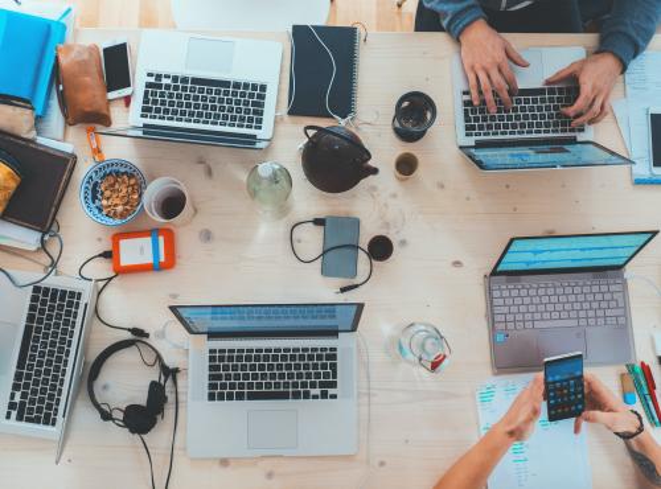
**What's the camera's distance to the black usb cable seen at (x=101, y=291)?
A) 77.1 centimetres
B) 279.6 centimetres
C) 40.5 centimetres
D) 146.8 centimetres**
D) 146.8 centimetres

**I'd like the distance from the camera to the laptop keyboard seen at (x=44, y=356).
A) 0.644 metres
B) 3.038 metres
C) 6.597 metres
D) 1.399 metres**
D) 1.399 metres

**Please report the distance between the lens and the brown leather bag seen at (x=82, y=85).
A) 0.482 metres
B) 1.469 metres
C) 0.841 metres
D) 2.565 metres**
B) 1.469 metres

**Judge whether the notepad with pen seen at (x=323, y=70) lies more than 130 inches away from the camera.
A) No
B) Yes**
A) No

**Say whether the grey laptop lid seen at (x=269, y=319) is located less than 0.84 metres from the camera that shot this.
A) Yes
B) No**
B) No

